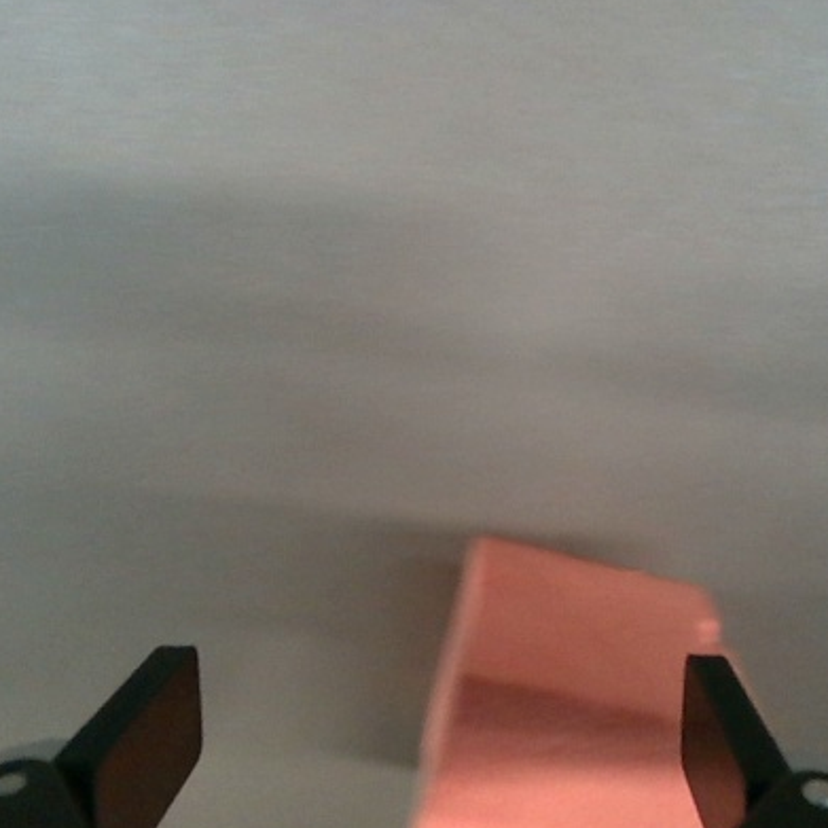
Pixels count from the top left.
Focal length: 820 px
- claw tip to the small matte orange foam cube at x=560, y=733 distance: 2.8 cm
